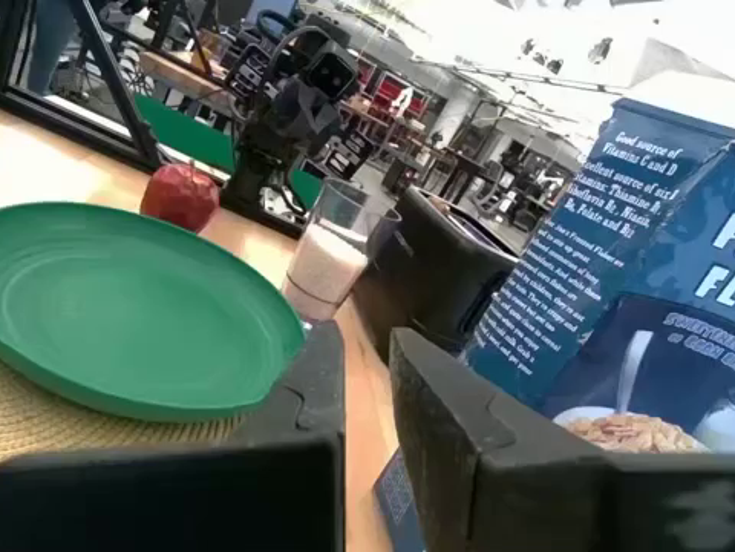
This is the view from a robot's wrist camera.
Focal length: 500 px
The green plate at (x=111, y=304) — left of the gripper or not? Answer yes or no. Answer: yes
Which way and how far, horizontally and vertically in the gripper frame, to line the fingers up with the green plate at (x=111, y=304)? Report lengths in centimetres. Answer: left by 17.5 and down by 9.9
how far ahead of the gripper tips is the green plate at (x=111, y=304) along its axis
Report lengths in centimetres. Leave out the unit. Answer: 25.2
